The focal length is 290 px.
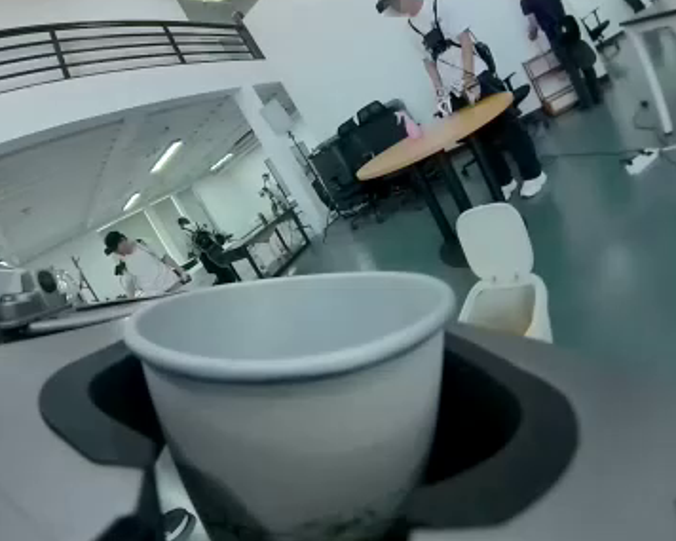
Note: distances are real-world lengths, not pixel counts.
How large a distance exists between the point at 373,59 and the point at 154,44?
9.173ft

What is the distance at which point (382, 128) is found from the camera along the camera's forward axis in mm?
2816

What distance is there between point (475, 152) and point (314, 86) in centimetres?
296.0

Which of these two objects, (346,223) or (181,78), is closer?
(181,78)

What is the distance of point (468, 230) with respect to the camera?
2.545 feet

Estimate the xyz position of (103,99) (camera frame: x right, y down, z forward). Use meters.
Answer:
(-2.175, -1.457, 1.790)

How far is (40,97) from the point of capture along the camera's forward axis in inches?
52.46

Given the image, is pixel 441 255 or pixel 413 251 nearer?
pixel 441 255

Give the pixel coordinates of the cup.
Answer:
(295, 412)

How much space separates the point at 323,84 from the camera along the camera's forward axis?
3.408 metres

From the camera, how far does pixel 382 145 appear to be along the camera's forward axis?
114.21 inches

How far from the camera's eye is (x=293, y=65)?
3.431 meters

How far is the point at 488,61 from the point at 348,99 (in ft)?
7.613

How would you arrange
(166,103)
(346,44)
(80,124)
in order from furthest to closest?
(346,44)
(166,103)
(80,124)

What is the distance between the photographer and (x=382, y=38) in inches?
107.53

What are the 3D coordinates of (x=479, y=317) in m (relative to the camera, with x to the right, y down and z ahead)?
(0.425, 0.156, 0.873)

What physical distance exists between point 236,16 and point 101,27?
2512mm

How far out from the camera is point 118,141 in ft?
9.542
